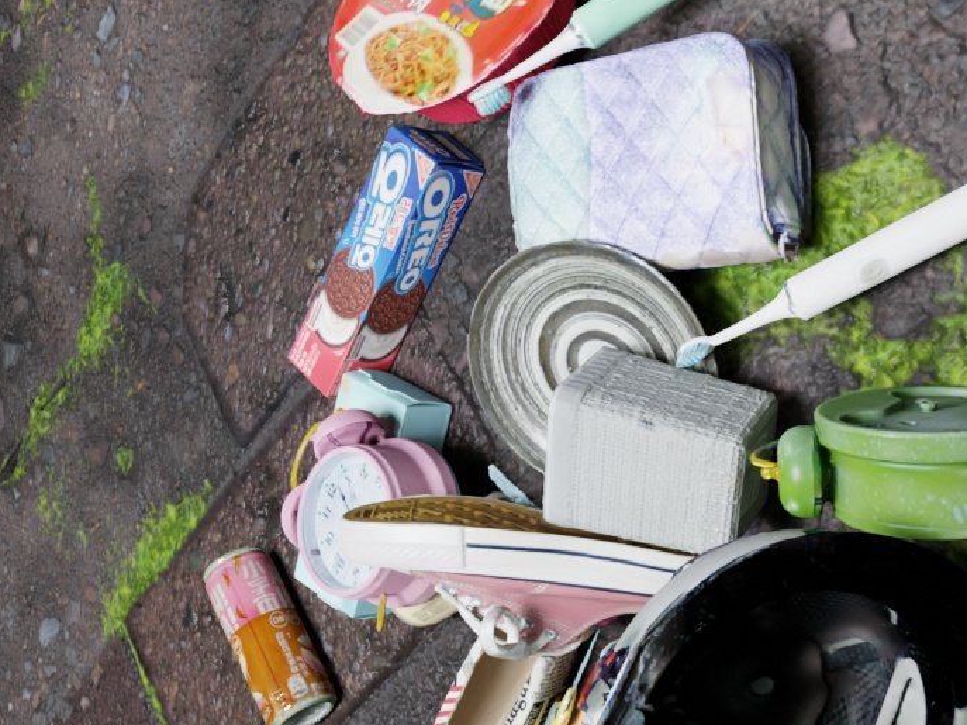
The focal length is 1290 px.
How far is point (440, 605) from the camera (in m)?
0.876
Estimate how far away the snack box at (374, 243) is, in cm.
96.3
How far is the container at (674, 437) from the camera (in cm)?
75.8
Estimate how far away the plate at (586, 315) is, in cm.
82.6
